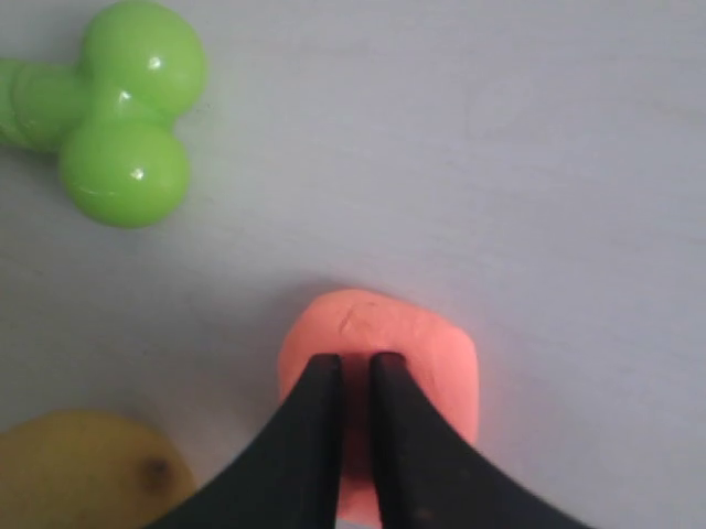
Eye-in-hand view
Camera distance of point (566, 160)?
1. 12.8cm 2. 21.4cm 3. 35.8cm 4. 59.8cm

1

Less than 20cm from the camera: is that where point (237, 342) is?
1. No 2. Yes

2

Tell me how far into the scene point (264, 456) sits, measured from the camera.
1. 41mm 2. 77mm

2

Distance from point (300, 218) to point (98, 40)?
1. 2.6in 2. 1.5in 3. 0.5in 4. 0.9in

1

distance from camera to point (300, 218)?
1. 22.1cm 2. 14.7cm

2

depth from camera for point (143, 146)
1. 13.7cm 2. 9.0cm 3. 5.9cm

1

